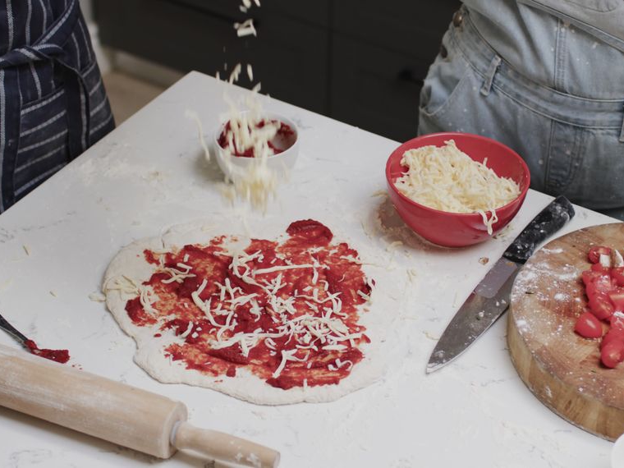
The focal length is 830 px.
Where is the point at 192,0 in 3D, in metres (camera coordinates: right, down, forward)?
(-0.43, -0.85, 3.04)

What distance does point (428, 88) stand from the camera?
1693mm

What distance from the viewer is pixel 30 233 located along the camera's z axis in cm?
138

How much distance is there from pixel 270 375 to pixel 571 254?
0.50 meters

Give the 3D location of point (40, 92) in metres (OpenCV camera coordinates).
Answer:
(-0.50, -0.26, 1.55)

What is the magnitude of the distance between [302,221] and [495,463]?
544 millimetres

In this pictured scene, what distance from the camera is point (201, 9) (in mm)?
3042

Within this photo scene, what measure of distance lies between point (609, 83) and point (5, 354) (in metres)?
1.08

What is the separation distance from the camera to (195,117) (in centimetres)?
160

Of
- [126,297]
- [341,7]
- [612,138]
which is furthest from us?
[341,7]

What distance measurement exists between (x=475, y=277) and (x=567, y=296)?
161 millimetres

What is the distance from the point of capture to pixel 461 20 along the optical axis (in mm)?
1643

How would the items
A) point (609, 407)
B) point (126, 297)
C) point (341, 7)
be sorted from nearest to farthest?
point (609, 407) → point (126, 297) → point (341, 7)

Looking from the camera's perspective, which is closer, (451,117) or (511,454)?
(511,454)

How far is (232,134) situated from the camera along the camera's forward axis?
4.80 feet

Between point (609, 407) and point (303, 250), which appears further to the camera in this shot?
point (303, 250)

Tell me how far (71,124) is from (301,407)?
0.82 m

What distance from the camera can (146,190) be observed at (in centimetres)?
149

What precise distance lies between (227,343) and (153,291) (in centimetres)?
17

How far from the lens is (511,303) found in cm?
120

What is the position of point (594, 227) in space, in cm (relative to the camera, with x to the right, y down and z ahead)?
(45, -1, 133)

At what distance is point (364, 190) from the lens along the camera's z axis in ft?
4.94

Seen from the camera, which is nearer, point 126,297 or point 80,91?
point 126,297
